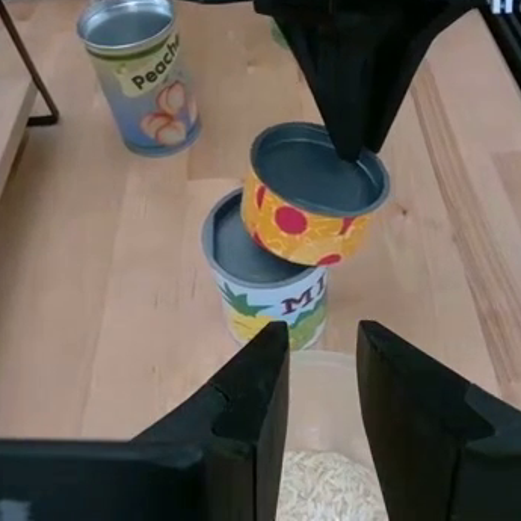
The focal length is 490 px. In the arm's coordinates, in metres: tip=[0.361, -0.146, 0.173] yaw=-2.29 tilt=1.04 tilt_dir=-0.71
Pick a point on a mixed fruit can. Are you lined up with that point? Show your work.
Mixed fruit can: pixel (257, 287)
Spot straight below the gripper: (302, 507)
Offset right in the image ≈ -0.021 m
Offset up in the image ≈ 0.075 m
Image right, in the arm's axes = (cos(yaw), sin(yaw)) = (cos(-2.29), sin(-2.29)) = (-0.659, -0.752)
Image up, in the arm's axes = (-sin(yaw), cos(yaw)) = (0.752, -0.659)
Move = offset right × image right + offset up × image up = -0.021 × (-0.659, -0.752) + 0.075 × (0.752, -0.659) = (0.070, -0.034) m
Target = tip + move = (0.361, -0.146) + (0.070, -0.034) = (0.431, -0.180) m
Distance to move = √(0.070² + (-0.034)²) = 0.078 m
Lined up (within 0.02 m)? 0.078 ≥ 0.02, so no
